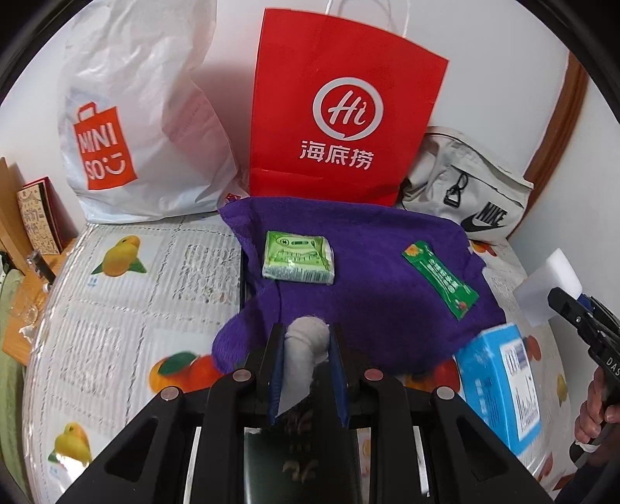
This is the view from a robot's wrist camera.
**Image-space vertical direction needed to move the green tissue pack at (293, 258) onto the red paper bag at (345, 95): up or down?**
up

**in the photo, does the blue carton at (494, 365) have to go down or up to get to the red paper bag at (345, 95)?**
up

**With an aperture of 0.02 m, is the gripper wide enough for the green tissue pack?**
no

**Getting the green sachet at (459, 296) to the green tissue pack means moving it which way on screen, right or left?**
left

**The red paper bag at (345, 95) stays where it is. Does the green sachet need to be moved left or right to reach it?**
left

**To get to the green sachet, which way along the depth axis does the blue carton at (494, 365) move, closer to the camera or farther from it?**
farther

